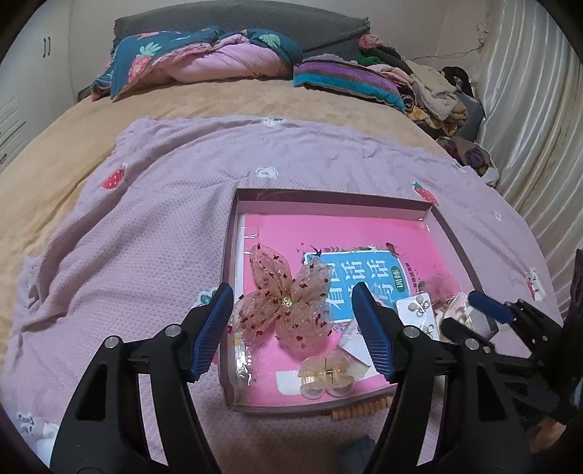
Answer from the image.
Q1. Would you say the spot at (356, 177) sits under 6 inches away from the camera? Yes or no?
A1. No.

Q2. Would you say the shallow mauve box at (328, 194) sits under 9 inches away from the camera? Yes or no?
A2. No.

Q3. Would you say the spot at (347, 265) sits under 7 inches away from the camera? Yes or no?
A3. No.

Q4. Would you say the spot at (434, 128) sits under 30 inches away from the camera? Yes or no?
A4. No.

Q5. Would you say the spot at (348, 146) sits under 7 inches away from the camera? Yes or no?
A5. No.

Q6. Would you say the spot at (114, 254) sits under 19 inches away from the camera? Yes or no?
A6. Yes.

